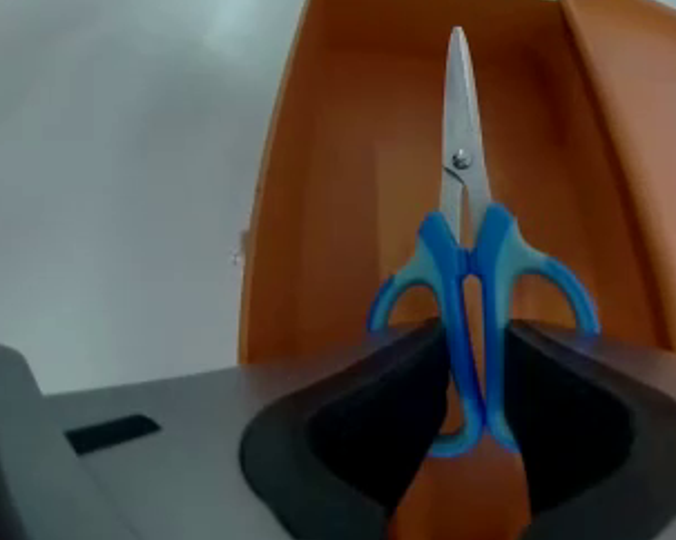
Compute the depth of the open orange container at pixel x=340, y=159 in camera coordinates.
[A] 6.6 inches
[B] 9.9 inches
[A]
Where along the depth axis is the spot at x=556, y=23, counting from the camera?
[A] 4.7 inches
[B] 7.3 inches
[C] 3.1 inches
[A]
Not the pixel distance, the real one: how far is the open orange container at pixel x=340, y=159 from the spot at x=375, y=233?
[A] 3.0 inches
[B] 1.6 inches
[B]
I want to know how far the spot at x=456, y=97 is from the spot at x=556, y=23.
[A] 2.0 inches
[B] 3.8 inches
[B]
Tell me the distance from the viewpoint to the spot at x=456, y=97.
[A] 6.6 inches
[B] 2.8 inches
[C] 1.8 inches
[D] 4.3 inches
[D]
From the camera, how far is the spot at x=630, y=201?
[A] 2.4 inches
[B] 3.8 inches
[B]
